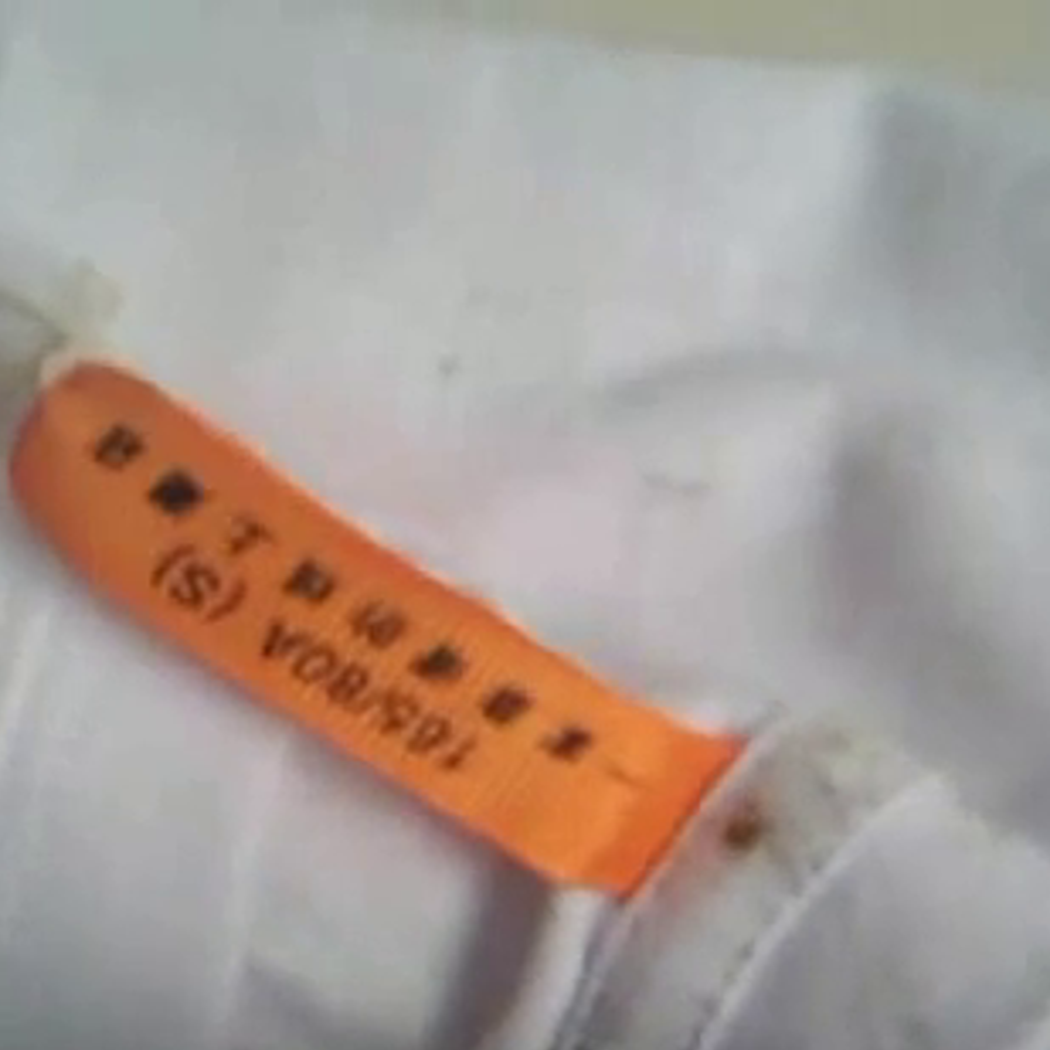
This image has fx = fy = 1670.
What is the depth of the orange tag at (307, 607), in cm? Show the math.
True size ≈ 5.2 cm
Edge pixels: (17, 432), (680, 832)
Size in the image = √((680 - 17)² + (832 - 432)²) = 774 px
Depth = focal length × true size / size in the image = 1670 × 5.2 / 774 = 11.2 cm
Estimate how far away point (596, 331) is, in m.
0.123
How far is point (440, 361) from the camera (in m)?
0.123
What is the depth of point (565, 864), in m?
0.114
